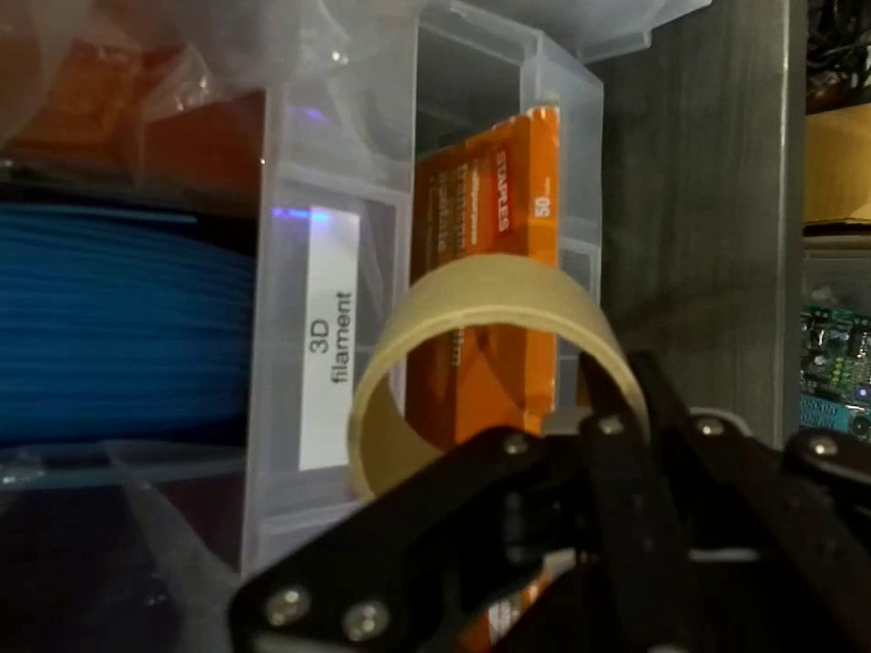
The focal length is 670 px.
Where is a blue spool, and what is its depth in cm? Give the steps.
Pixel: (76, 318)
Edge pixels: (88, 205), (88, 441)
Size in pixels = 441 - 205 = 236 px
True size ≈ 6.8 cm
Distance from the camera = focal length · true size / size in pixels = 670 · 6.8 / 236 = 19.3 cm
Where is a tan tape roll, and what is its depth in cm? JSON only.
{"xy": [503, 287], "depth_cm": 15.2}
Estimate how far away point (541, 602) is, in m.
0.088
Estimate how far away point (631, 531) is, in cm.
9.1
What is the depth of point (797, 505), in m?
0.097
